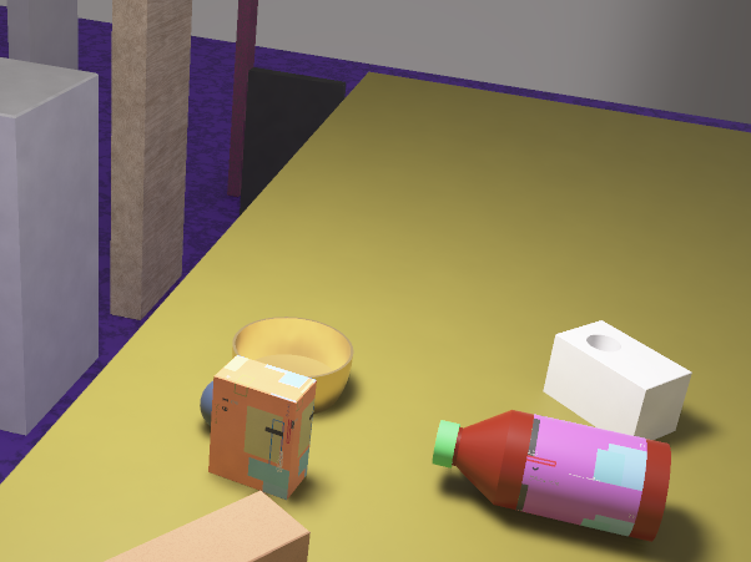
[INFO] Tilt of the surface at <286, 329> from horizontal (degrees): 86 degrees
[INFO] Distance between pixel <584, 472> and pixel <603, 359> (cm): 15 cm
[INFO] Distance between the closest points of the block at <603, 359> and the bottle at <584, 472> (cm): 6 cm
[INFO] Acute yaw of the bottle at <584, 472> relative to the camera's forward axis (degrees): 81 degrees
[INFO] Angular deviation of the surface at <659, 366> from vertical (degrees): 90 degrees
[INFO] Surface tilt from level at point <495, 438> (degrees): 45 degrees
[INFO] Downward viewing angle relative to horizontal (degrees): 26 degrees
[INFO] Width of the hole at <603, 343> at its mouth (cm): 3 cm
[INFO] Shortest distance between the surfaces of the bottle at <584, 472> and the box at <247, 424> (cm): 8 cm
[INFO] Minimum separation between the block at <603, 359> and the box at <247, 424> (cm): 23 cm
